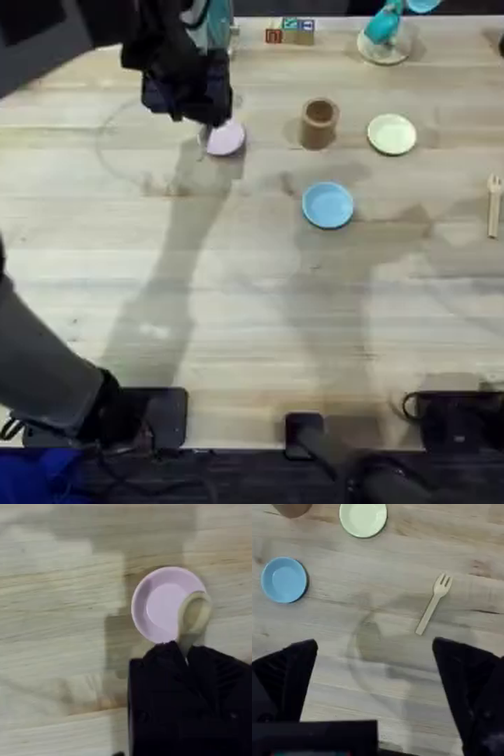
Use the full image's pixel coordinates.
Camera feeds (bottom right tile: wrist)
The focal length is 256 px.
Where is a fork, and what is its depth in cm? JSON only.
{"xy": [434, 604], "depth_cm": 43.9}
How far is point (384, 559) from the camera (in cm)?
44.1
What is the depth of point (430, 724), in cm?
45.8
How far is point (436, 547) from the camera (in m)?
0.437
